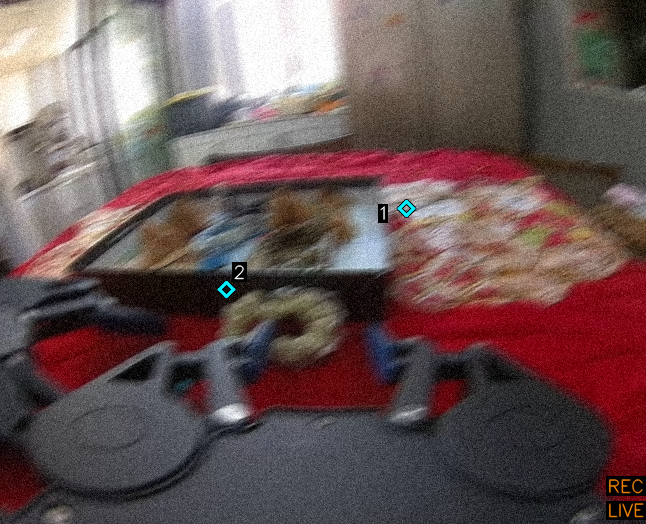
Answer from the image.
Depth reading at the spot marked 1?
361 mm.
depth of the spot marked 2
200 mm.
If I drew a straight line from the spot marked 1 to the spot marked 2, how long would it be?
248 mm.
